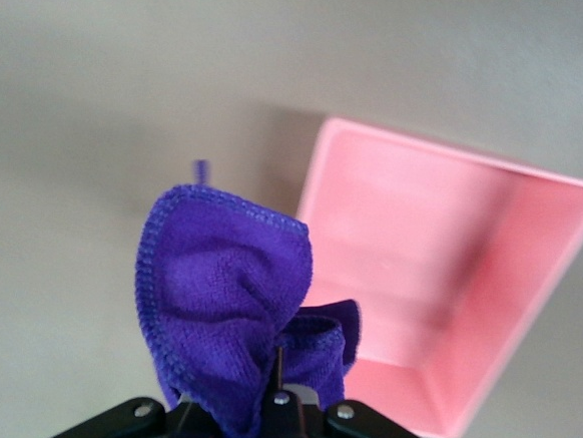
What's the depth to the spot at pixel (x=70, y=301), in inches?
roughly 19.6 inches

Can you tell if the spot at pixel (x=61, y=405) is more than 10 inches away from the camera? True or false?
true

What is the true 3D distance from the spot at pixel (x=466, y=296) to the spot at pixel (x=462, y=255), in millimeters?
roughly 56 millimeters

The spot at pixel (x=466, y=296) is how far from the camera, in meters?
roughly 0.472 meters

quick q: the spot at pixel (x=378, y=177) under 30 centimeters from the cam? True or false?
false

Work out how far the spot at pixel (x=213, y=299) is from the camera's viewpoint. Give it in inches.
roughly 5.2 inches

